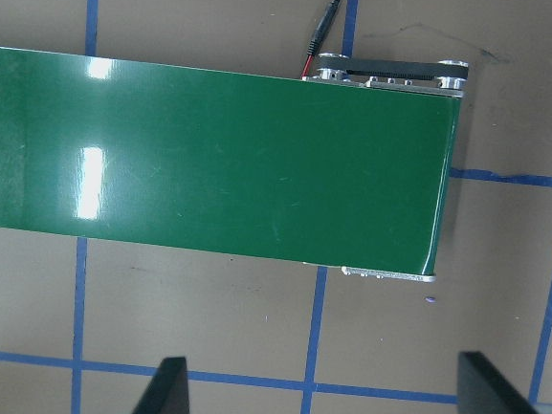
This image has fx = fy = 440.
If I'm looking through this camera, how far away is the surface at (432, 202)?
Somewhere near 0.366 meters.
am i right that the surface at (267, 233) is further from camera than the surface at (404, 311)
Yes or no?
No
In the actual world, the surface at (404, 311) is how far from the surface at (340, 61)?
Looks like 0.258 meters.
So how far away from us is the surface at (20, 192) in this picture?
Somewhere near 0.378 meters.
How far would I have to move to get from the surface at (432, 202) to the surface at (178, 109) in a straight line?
Straight line: 0.224 meters.
